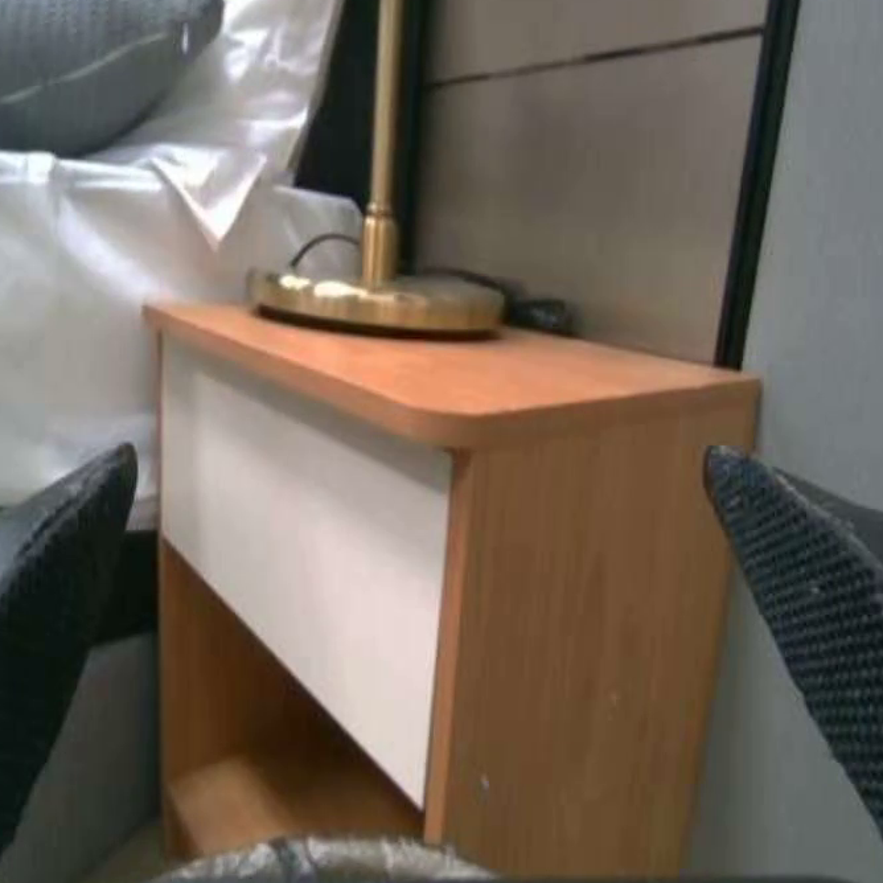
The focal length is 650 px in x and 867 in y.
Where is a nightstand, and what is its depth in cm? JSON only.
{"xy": [469, 509], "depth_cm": 28.2}
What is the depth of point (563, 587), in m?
0.340
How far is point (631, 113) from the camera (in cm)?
48.6
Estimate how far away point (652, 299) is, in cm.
49.5
